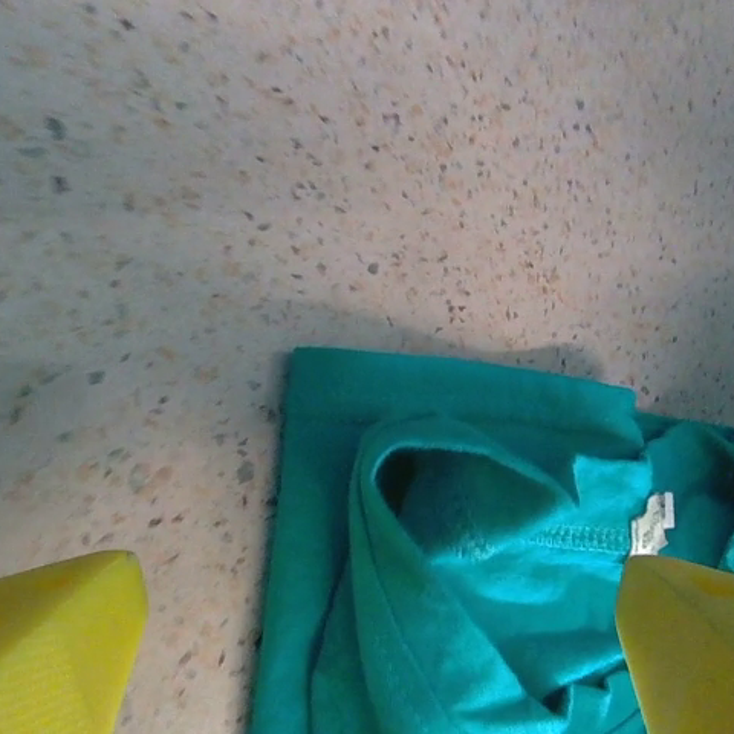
Q1. Advance the TCP 7.4 cm along its approach direction: would it remain short of the teal cloth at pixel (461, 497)?
Options: Yes | No
A1. No

Q2. left or right for the teal cloth
Options: right | left
A2. right

